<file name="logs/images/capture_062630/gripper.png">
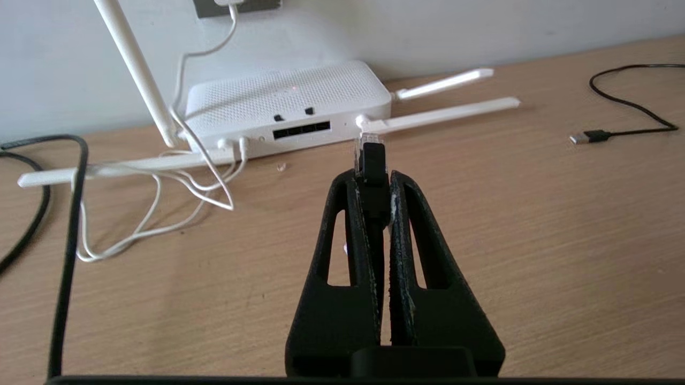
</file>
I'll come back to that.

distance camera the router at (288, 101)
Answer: Roughly 13.3 inches.
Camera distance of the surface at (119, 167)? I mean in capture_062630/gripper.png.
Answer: Roughly 11.1 inches.
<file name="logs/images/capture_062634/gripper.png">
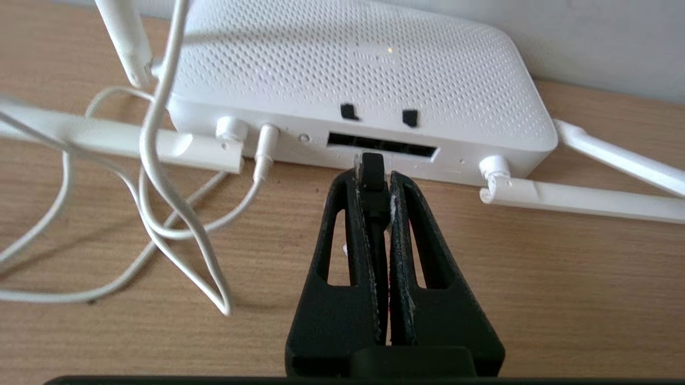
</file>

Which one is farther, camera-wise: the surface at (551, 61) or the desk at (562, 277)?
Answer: The surface at (551, 61).
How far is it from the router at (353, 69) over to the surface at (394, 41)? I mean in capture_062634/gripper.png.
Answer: Roughly 1.7 inches.
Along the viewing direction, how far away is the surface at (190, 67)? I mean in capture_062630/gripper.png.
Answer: Roughly 14.6 inches.
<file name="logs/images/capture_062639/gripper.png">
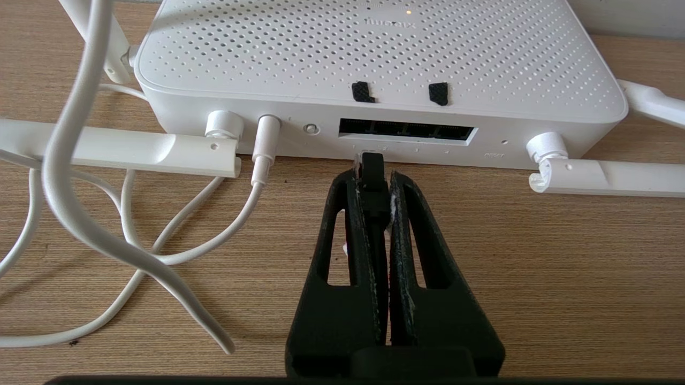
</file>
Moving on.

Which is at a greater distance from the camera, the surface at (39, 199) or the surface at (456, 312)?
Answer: The surface at (39, 199).
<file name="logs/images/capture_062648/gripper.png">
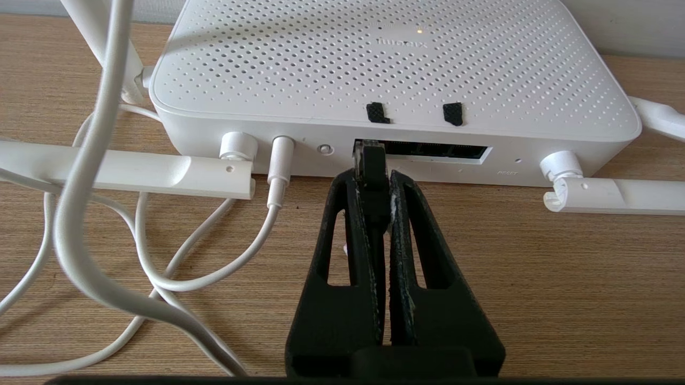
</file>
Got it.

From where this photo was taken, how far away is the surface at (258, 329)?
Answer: Roughly 4.6 inches.
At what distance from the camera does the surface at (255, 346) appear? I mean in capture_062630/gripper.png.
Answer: Roughly 7.5 inches.
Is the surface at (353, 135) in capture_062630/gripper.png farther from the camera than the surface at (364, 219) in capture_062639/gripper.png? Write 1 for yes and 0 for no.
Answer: 1
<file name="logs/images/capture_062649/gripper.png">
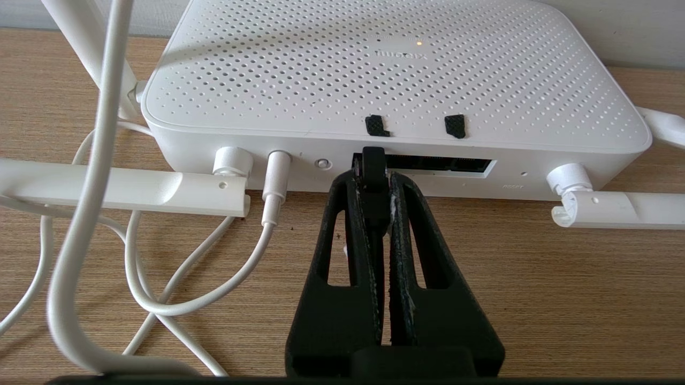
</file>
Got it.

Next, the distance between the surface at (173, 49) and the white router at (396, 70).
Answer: Roughly 3.7 inches.
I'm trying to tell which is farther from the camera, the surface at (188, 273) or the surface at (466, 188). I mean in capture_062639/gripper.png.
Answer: The surface at (466, 188).
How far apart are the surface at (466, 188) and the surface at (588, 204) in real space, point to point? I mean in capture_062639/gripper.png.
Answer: Roughly 2.2 inches.
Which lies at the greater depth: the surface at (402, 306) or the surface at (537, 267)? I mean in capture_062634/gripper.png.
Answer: The surface at (537, 267).
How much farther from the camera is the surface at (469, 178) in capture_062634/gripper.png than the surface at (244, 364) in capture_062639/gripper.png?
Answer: 3.1 inches.
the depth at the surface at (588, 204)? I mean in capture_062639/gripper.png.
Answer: Roughly 6.1 inches.
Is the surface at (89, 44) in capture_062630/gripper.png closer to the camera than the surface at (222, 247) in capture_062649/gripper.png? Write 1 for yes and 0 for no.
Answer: 0
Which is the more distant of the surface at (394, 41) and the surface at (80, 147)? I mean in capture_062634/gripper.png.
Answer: The surface at (394, 41).
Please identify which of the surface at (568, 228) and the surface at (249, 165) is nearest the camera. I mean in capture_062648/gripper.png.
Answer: The surface at (249, 165).
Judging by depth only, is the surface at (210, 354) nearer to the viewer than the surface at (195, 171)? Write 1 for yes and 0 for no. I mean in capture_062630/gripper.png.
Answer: 1
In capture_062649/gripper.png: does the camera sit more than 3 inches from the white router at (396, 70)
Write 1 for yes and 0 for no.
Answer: 1
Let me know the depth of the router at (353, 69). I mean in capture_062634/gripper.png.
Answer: Roughly 7.1 inches.
